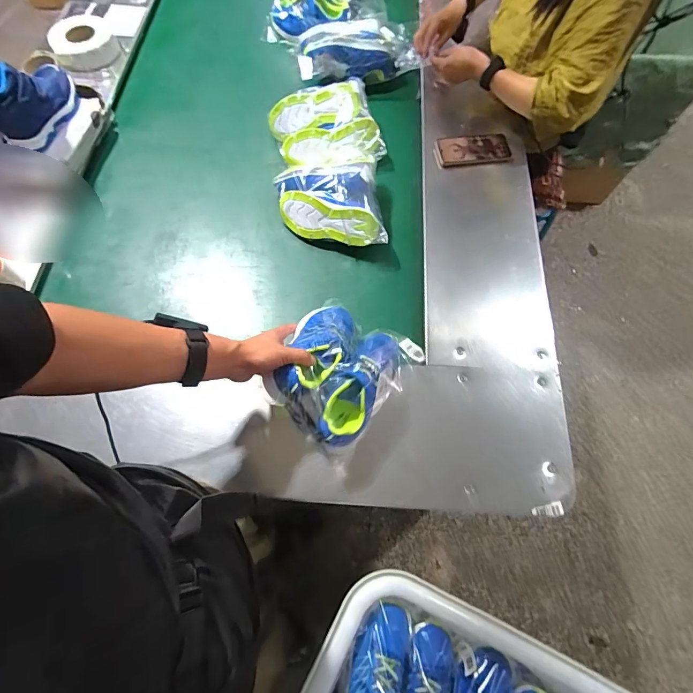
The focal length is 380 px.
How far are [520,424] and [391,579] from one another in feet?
1.11

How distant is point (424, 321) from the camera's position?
751 millimetres

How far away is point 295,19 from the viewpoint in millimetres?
1068

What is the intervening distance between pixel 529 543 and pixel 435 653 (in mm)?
776

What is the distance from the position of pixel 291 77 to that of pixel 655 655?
194.8 centimetres

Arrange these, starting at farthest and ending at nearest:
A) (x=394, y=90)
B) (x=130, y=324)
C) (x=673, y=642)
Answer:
1. (x=673, y=642)
2. (x=394, y=90)
3. (x=130, y=324)

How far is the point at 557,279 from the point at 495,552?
1.09 metres

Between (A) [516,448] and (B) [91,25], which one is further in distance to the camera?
(B) [91,25]

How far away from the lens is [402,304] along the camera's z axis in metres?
0.77

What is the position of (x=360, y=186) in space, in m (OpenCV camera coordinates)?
(0.029, -0.332, 0.777)

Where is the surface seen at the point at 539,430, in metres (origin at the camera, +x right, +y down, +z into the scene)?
(0.332, 0.146, 0.648)

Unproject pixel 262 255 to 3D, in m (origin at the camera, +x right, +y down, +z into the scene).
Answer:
(-0.185, -0.199, 0.825)

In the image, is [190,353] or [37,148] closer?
[190,353]

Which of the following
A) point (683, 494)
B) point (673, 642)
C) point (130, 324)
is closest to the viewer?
point (130, 324)

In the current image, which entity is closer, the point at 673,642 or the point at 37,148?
the point at 37,148

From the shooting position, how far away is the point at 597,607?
1136 mm

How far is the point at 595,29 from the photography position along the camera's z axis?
0.72m

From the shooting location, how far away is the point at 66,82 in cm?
83.7

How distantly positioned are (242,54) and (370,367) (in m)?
1.06

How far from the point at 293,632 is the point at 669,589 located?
3.774 ft

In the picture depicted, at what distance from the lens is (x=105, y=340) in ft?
1.33

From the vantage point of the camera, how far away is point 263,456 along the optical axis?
80.6 cm

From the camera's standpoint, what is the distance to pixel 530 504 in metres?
0.61
